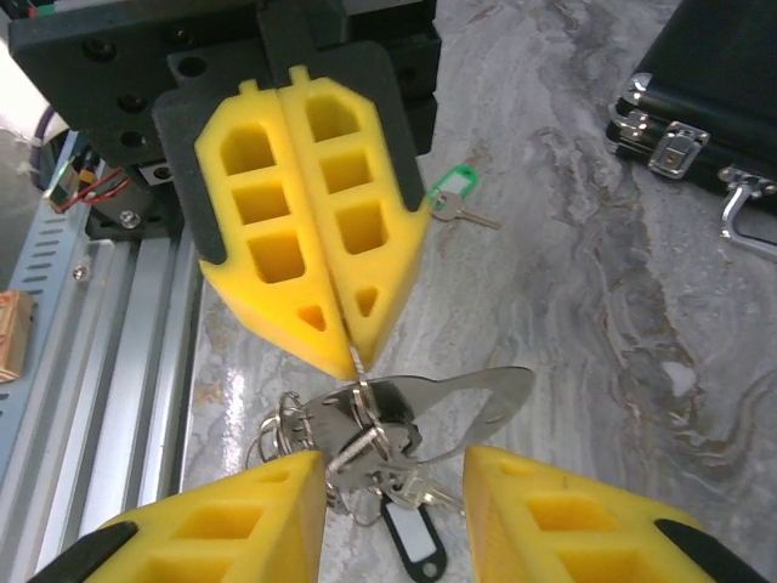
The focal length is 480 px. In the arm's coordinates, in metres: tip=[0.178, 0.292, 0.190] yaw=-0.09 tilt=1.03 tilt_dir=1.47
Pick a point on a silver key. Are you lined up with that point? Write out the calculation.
Silver key: at (454, 209)
Going straight down, the gripper lands at: (396, 553)
Gap right in the image ≈ 0.048 m
Gap up in the image ≈ 0.222 m
Image right, in the arm's axes = (cos(yaw), sin(yaw)) = (cos(-0.09), sin(-0.09)) = (0.996, -0.090)
Image up, in the arm's axes = (-sin(yaw), cos(yaw)) = (0.090, 0.996)
Move = gap right * image right + gap up * image up = 0.048 * (0.996, -0.090) + 0.222 * (0.090, 0.996) = (0.068, 0.217) m
New position = tip + move = (0.178, 0.292) + (0.068, 0.217) = (0.246, 0.509) m
Distance to move = sqrt(0.068^2 + 0.217^2) = 0.227 m
Lined up (within 0.02 m)? 0.227 >= 0.02, so no
